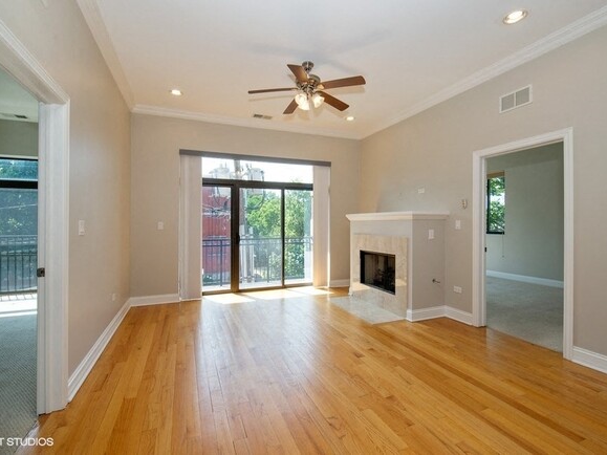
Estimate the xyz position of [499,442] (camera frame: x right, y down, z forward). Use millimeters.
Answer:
(1167, 1281, 1690)

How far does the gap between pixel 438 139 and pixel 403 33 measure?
1828mm

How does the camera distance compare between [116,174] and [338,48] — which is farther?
[116,174]

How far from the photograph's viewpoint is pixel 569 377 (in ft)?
7.97

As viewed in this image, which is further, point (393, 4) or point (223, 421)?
point (393, 4)

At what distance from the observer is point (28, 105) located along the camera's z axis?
427 cm

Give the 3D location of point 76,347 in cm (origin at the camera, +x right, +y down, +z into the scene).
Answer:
(-182, 96, 226)

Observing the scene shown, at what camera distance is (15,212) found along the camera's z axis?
16.2 feet

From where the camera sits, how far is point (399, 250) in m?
4.06

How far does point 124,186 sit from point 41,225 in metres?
2.35

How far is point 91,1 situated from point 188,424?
338 centimetres

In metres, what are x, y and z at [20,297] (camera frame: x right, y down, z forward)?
(-5.05, 1.24, 5.05)

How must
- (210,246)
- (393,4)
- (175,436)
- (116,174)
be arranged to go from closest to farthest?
(175,436) → (393,4) → (116,174) → (210,246)

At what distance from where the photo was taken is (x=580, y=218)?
2699 mm

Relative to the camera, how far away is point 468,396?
2.15 meters

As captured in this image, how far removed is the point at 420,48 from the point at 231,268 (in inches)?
173

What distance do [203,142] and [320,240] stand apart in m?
2.87

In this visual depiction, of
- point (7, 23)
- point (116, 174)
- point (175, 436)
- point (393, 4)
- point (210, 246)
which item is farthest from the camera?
point (210, 246)

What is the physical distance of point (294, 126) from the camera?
17.7 feet

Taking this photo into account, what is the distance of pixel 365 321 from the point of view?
12.5 feet

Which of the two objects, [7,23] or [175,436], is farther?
[175,436]

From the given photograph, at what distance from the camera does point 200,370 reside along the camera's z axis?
8.33ft

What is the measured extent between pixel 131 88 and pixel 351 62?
3.05 m
